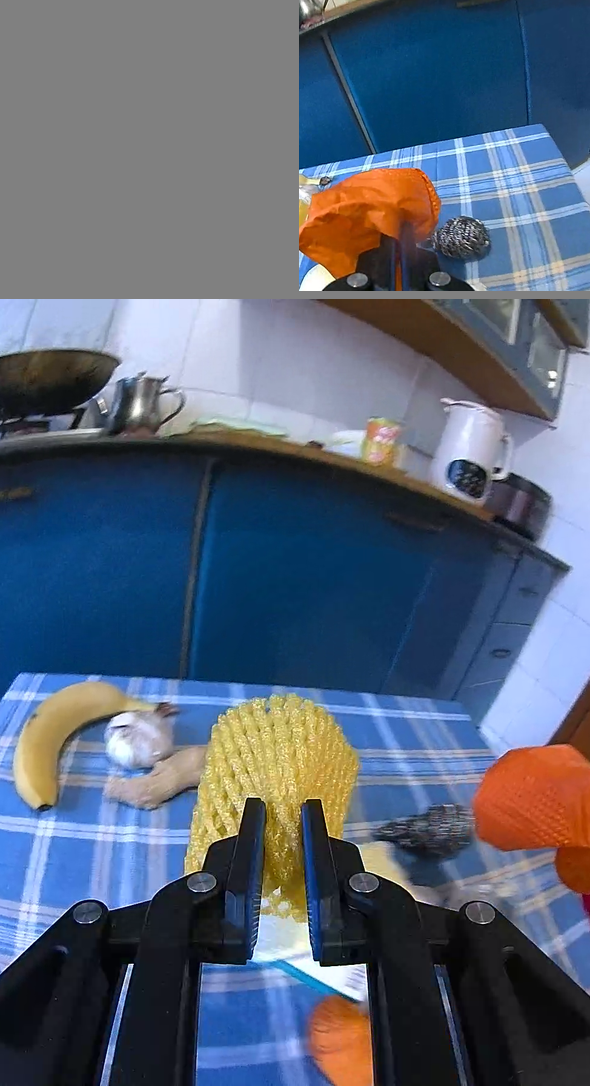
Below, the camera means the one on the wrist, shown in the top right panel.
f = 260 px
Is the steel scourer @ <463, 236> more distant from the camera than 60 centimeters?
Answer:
No
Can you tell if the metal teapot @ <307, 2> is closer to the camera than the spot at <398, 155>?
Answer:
No
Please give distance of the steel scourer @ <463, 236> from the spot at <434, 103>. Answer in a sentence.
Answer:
The spot at <434, 103> lies at a distance from the steel scourer @ <463, 236> of about 43.3 centimeters.
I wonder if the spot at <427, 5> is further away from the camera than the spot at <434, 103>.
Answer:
No
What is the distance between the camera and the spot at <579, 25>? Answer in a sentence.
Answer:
Measured from the camera, the spot at <579, 25> is 67.9 centimeters away.
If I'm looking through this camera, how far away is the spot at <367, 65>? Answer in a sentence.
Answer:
The range from the camera to the spot at <367, 65> is 51.2 centimeters.
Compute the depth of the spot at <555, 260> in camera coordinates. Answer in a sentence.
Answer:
From the viewpoint of this photo, the spot at <555, 260> is 22.4 centimeters away.
